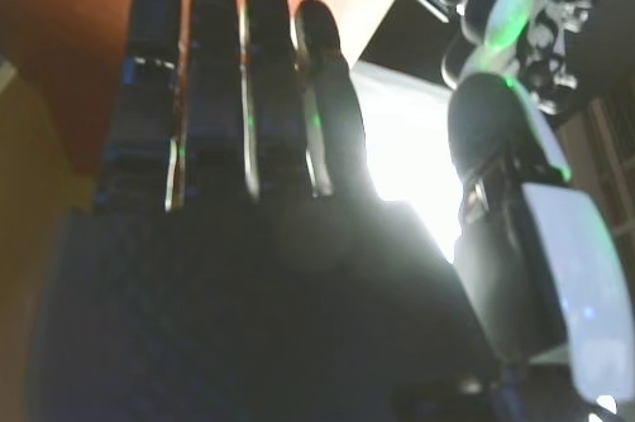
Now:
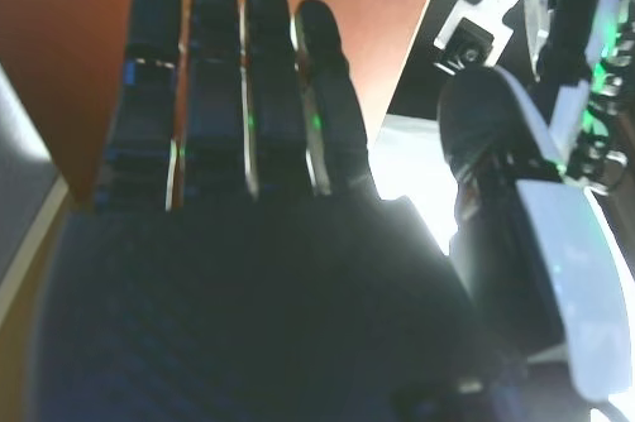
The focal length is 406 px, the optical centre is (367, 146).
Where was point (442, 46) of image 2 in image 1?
out of view
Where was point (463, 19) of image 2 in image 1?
out of view
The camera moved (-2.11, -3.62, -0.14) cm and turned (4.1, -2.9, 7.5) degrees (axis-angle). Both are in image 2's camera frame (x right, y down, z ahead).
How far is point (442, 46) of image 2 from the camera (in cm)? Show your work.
Match in image 1: out of view, so can't triangulate
Estimated depth ~ 33.1 cm
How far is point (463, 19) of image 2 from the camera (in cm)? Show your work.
Match in image 1: out of view, so can't triangulate
Estimated depth ~ 32.2 cm
